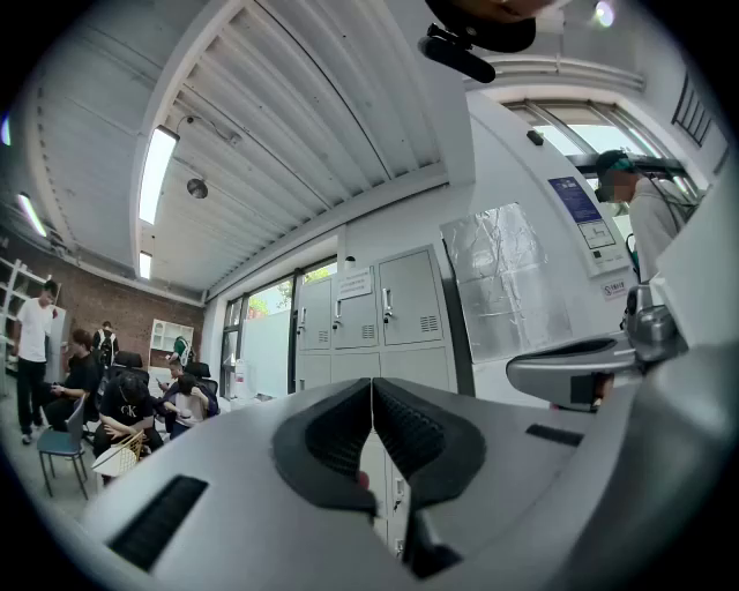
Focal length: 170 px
<question>Is distance camera to the spot at column 383, row 242 smaller than 1 metre?</question>
<answer>No</answer>
<question>What's the range from the camera to the lockers at pixel column 388, row 314?</question>
<answer>0.80 metres</answer>
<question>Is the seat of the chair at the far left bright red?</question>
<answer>No, it's bluish.</answer>
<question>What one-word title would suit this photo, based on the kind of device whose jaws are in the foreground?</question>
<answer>Gripper</answer>
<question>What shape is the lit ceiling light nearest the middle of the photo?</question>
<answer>It is a long, narrow rectangle.</answer>
<question>How far away from the viewer does the spot at column 367, row 373 sit?</question>
<answer>0.77 metres</answer>
